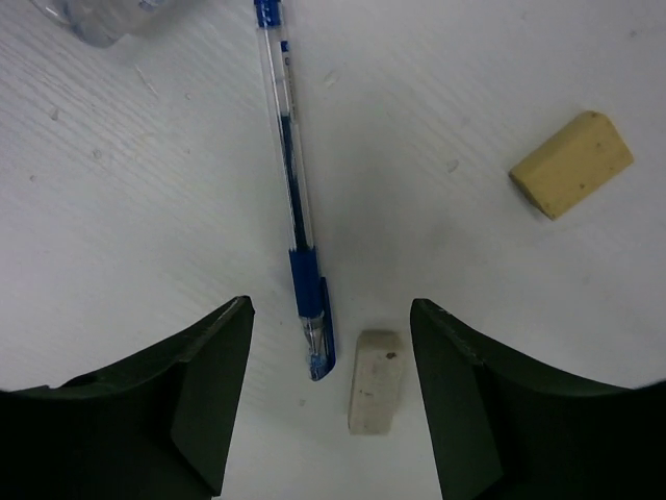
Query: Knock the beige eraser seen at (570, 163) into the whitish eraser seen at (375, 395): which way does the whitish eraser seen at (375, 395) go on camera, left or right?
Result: left
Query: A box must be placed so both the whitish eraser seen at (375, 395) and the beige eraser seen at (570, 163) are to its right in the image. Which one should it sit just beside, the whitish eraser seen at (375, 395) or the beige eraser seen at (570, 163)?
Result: the whitish eraser
